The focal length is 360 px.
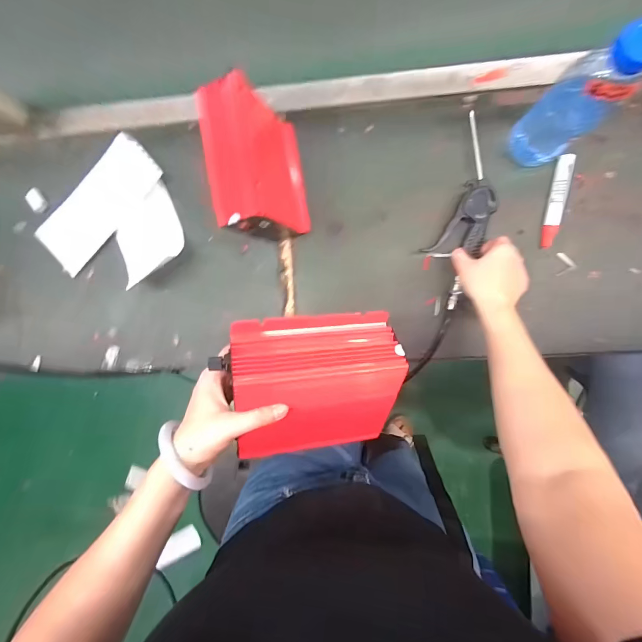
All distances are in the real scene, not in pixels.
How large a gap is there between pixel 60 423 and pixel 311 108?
4.481 ft

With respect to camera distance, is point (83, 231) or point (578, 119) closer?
point (578, 119)

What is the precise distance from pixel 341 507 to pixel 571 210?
50.4 centimetres

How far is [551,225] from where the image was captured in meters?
0.514

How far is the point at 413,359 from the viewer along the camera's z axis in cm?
55.1

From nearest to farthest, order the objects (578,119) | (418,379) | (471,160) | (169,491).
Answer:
(169,491)
(578,119)
(471,160)
(418,379)

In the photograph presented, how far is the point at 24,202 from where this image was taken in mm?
568

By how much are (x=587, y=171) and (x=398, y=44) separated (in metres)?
0.781

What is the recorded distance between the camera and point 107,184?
56.2 cm

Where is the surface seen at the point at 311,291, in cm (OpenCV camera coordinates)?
(-1.6, -4.6, 56.8)

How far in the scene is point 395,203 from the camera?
55.5 centimetres

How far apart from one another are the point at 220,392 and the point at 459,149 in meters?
0.476

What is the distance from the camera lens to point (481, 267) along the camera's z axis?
455 millimetres

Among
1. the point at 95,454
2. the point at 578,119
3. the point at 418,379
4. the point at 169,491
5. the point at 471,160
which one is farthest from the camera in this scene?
the point at 95,454

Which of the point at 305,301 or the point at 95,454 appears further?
the point at 95,454

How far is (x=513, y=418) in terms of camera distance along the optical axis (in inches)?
14.24

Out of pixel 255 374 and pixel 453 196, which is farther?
pixel 453 196

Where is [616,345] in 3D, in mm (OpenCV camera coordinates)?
(419, 35, 509)

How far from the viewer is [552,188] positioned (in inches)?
20.11

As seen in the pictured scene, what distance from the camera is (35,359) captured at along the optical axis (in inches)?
23.21

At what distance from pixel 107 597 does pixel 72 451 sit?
127.7cm

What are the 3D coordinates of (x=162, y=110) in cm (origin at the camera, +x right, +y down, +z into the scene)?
(-25.0, -33.2, 56.7)

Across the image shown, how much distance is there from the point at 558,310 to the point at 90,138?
2.627ft
